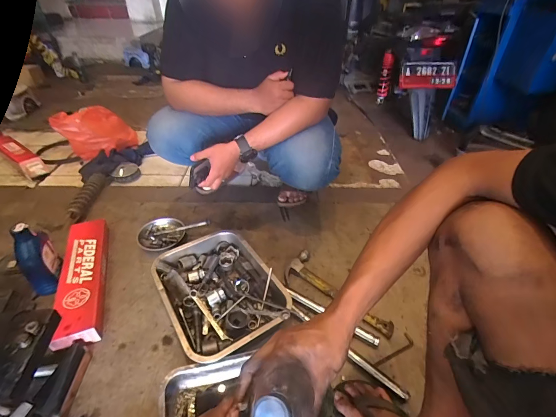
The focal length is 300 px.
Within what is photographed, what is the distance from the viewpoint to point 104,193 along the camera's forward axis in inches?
48.89

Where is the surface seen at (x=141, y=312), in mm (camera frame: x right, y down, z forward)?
(-354, 269, 778)

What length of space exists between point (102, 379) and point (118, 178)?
90.6 centimetres

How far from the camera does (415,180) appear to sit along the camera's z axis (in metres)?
1.303

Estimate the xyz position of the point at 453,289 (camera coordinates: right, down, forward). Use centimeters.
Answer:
(19.5, 9.1, 33.5)

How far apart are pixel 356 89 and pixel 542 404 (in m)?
2.359

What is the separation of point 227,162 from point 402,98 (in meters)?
1.614

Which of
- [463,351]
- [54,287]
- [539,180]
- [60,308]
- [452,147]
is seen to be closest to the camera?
[539,180]

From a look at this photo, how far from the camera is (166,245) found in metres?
0.935

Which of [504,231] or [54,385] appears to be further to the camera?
[54,385]

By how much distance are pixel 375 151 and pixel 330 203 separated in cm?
57.5

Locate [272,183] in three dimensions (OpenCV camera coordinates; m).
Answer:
(-0.024, -0.107, 1.288)

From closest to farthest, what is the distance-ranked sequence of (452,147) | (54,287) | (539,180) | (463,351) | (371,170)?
1. (539,180)
2. (463,351)
3. (54,287)
4. (371,170)
5. (452,147)

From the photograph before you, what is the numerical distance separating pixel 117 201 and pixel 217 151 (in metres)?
0.654

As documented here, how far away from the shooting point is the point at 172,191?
1241mm

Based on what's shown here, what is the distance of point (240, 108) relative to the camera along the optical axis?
2.832ft

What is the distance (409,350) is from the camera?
700 millimetres

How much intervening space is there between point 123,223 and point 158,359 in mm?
574

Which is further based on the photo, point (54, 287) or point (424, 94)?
point (424, 94)

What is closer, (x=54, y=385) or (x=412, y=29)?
(x=54, y=385)

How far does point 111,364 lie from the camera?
2.200 ft

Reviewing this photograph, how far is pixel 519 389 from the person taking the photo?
0.278 m

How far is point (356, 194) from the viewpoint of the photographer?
1204mm
